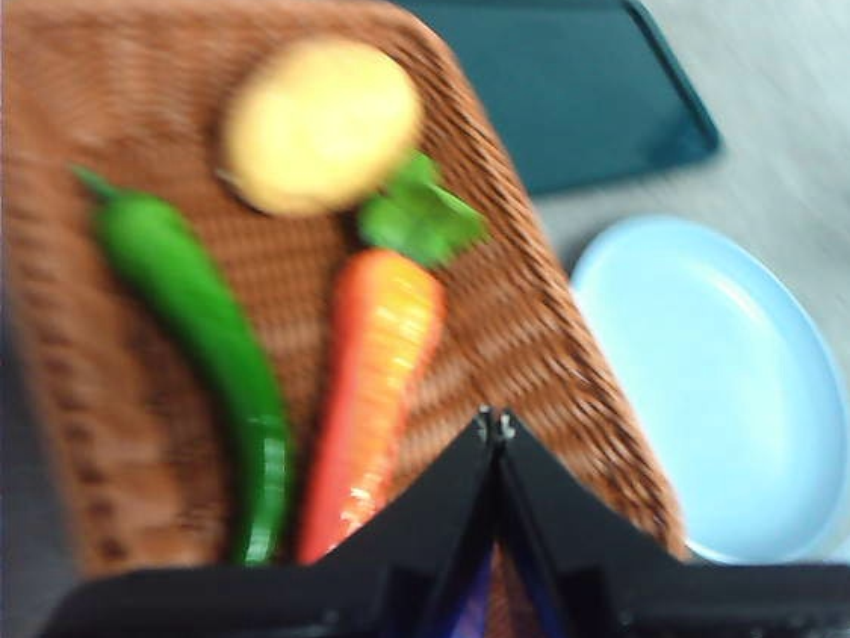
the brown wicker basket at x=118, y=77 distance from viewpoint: 28 cm
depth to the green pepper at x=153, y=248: 25 cm
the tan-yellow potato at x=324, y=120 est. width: 9 cm
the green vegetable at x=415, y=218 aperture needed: 4 cm
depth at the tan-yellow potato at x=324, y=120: 27 cm
